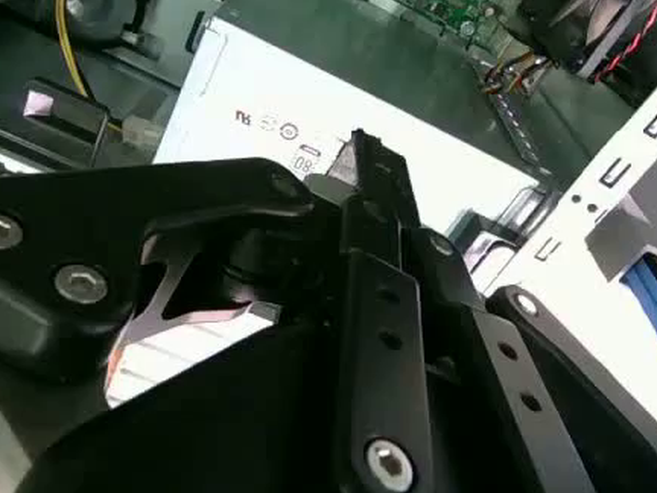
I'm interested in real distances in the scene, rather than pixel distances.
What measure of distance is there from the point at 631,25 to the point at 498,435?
0.540 ft

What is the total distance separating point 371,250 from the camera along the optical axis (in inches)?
4.16

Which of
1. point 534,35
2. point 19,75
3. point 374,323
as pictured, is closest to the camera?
point 374,323

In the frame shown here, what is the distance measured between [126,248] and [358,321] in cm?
3.3

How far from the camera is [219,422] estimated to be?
7.1 centimetres

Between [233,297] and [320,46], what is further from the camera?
[320,46]

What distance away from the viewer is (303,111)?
0.696ft

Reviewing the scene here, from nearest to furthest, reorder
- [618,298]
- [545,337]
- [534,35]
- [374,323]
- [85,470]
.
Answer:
[85,470]
[374,323]
[545,337]
[534,35]
[618,298]

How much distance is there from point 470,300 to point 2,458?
0.076 meters

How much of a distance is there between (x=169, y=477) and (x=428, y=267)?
0.064 meters

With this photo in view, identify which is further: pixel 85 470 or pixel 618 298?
pixel 618 298

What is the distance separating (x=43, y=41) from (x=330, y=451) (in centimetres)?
33.8

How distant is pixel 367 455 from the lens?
64mm

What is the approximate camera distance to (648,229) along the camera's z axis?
0.391 meters

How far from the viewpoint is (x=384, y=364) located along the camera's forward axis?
0.255 feet

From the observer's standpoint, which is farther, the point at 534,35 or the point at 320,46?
the point at 534,35

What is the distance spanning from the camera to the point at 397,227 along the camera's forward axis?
121 mm

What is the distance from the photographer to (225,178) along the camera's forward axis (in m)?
0.107

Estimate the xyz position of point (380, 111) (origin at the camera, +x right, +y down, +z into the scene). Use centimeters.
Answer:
(1.9, -4.8, 21.1)

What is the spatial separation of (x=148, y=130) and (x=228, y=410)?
0.785 ft

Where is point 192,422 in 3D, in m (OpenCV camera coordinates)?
(-0.016, 0.020, 0.070)

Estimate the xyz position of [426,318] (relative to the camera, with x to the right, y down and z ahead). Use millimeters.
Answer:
(17, 12, 105)

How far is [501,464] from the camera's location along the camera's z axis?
7.5cm
